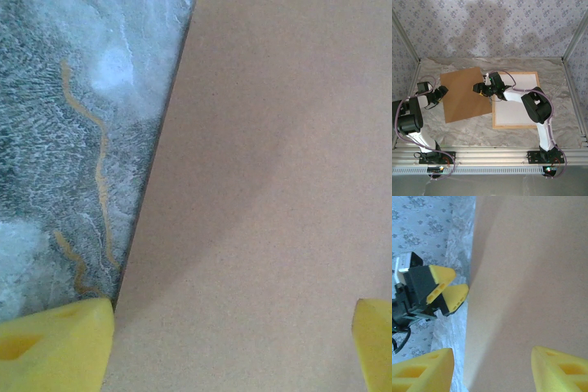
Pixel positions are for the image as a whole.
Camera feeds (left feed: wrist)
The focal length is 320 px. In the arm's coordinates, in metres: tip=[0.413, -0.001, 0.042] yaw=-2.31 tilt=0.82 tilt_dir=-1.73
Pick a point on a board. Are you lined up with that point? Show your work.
Board: pixel (290, 163)
Spot straight below the gripper: (182, 294)
Offset right in the image ~ 0.057 m
Offset up in the image ~ 0.048 m
Image right, in the arm's axes = (cos(yaw), sin(yaw)) = (cos(-2.31), sin(-2.31)) = (-0.674, -0.739)
Image up, in the arm's axes = (-sin(yaw), cos(yaw)) = (0.739, -0.674)
Move = offset right * image right + offset up * image up = 0.057 * (-0.674, -0.739) + 0.048 * (0.739, -0.674) = (-0.003, -0.074) m
New position = tip + move = (0.413, -0.001) + (-0.003, -0.074) = (0.410, -0.075) m
Length of the move = sqrt((-0.003)**2 + (-0.074)**2) = 0.074 m
Lined up (within 0.02 m)? 0.074 >= 0.02, so no
